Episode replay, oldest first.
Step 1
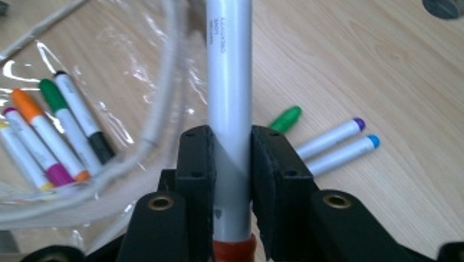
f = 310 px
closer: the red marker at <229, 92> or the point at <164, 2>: The red marker at <229, 92>
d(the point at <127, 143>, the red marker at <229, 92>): 24 centimetres
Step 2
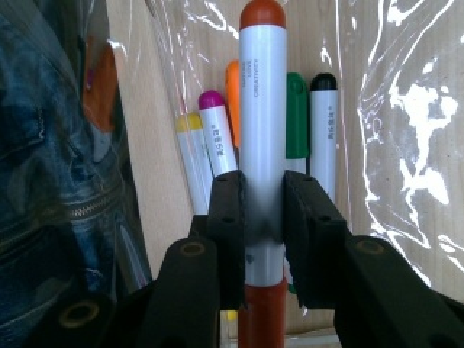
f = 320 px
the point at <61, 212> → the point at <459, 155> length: 26 centimetres
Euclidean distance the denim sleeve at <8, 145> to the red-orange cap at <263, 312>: 20 centimetres
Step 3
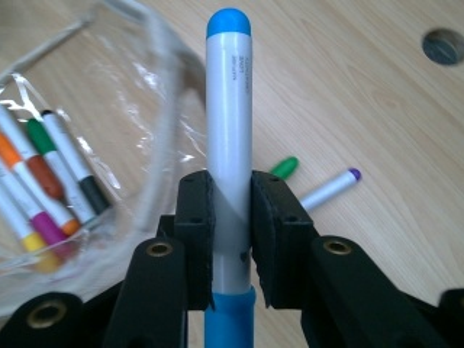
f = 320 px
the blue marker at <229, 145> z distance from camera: 10 centimetres
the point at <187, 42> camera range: 35 centimetres
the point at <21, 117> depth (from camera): 31 centimetres
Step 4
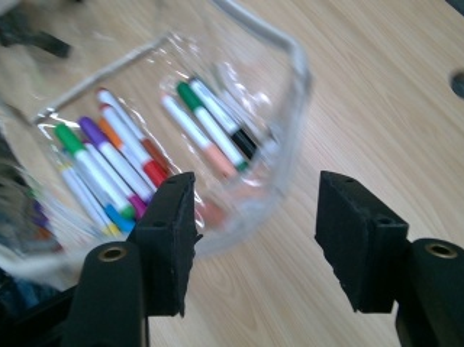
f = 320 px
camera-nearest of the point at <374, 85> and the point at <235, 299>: The point at <235, 299>
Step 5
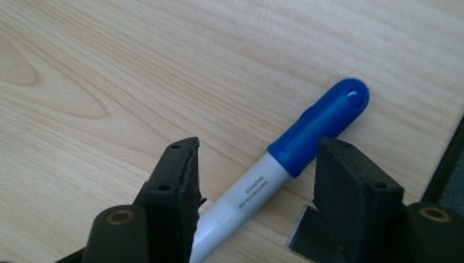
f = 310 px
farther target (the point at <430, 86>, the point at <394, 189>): The point at <430, 86>
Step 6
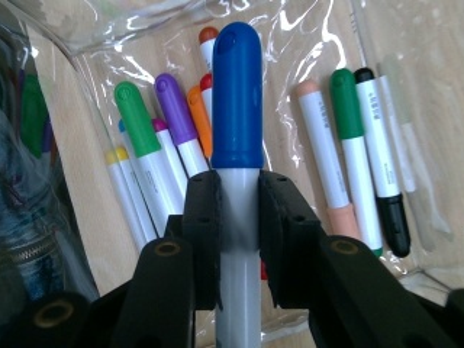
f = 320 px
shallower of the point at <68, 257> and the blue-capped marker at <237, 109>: The blue-capped marker at <237, 109>
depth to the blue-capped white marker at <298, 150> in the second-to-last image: 13 centimetres
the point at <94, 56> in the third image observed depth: 34 centimetres
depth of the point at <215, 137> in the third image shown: 10 centimetres
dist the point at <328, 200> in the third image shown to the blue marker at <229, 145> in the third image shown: 23 centimetres
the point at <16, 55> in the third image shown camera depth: 33 centimetres
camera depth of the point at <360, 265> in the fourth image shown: 7 centimetres
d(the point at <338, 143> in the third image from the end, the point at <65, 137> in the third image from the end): 31 centimetres
